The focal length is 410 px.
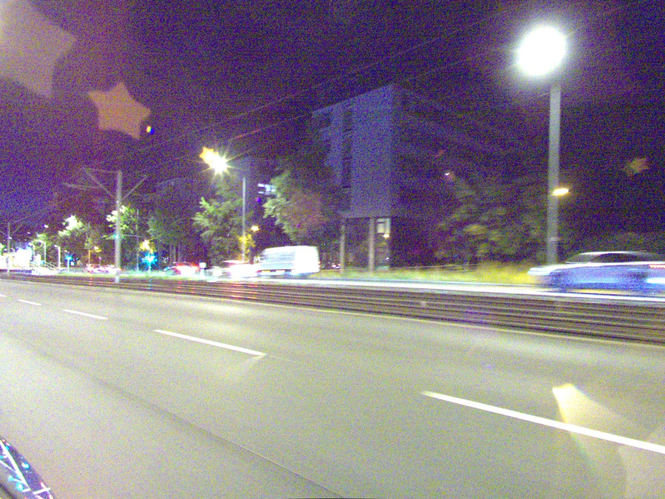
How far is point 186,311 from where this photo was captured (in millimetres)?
10734

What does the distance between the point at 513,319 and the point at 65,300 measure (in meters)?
15.1

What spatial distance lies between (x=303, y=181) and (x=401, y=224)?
15740 millimetres

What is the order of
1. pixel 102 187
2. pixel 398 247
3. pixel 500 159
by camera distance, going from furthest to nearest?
1. pixel 500 159
2. pixel 398 247
3. pixel 102 187

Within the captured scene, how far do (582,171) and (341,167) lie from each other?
1273 inches

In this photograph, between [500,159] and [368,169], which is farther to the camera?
[500,159]

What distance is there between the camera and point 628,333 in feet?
24.6

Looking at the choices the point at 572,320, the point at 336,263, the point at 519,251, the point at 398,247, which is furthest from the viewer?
the point at 336,263

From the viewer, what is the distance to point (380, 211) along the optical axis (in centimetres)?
4605

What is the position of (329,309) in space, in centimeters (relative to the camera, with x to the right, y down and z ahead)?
(-6, 150, 1072)

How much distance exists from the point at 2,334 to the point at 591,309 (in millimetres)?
12851

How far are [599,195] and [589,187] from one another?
397 inches

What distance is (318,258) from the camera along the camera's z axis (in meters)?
33.1

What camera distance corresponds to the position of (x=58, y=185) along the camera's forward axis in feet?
99.0

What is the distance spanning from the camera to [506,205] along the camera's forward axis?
33.4 meters

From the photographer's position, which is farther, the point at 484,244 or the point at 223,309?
the point at 484,244

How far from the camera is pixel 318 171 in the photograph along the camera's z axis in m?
36.4

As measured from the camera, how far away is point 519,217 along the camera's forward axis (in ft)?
102

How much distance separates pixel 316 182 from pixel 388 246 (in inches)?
537

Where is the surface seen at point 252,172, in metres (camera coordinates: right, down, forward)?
(-12.98, -12.25, 67.84)

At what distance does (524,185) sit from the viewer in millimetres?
32912

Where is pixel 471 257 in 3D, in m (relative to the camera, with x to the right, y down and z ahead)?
(11.67, 0.62, 34.55)
